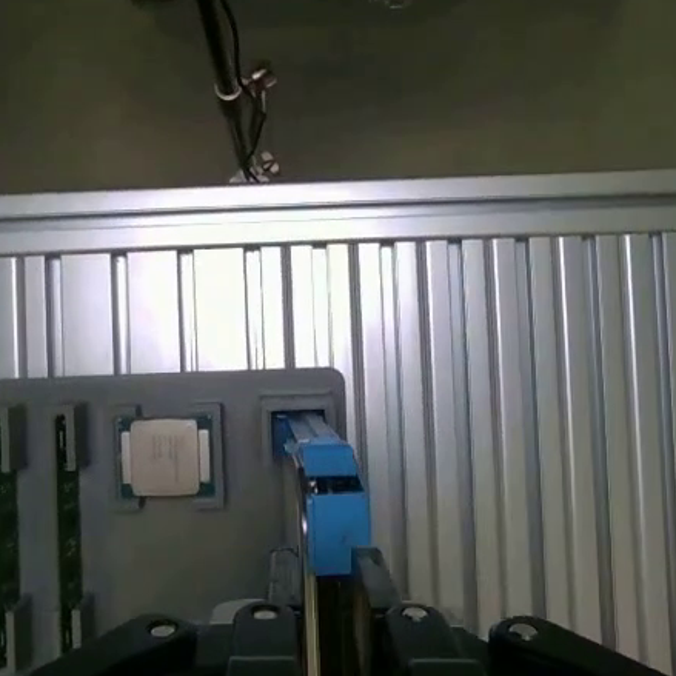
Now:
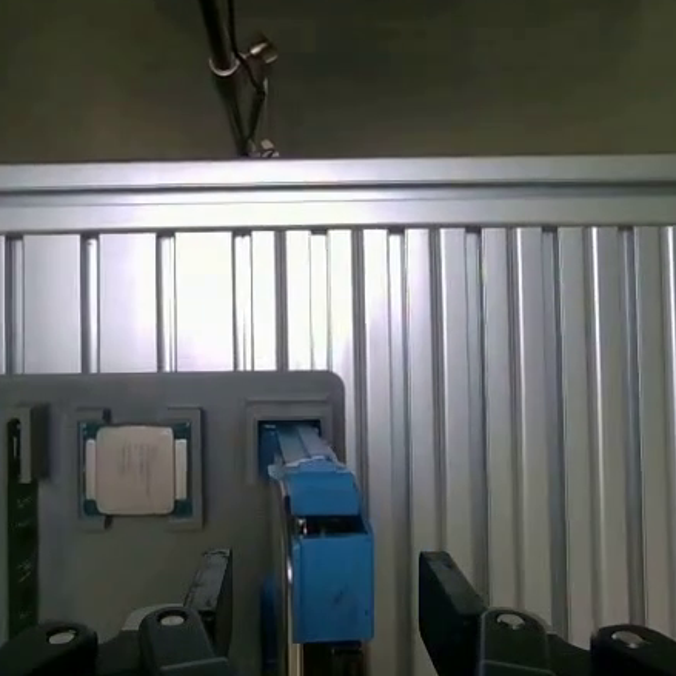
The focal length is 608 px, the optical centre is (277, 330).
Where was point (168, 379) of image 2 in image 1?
[191, 378]
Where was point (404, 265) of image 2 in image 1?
[394, 274]
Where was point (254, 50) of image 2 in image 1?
[255, 75]
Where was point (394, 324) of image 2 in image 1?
[387, 326]
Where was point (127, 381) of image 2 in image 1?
[154, 380]
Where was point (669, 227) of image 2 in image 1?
[626, 235]
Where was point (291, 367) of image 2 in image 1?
[298, 365]
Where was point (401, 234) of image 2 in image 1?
[391, 247]
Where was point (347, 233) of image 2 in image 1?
[344, 247]
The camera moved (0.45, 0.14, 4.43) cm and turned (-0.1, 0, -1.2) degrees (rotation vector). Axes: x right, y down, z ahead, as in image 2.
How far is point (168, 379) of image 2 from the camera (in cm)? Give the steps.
Same point in image 1: (191, 378)
Lens distortion: small
Corrected for the turn = (191, 378) rotated by (0.1, 0, 1.2) degrees = (190, 375)
Shift in x = 190 - 168 = 22 px
Pixels from centre = 190 - 277 = -87 px
Depth = (focal length × move right - pixels from centre × move ahead) / shift = (608 × 0.45 - (-87) × 4.43) / 22 = (273.6 - (-385.41)) / 22 = 659.01 / 22 = 30.0 cm
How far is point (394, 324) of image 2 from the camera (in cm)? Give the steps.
Same point in image 1: (387, 326)
Lens distortion: small
Corrected for the turn = (387, 326) rotated by (0.1, 0, 1.2) degrees = (387, 327)
Shift in x = 387 - 394 = -7 px, too small to triangulate
Depth ≈ 31.1 cm
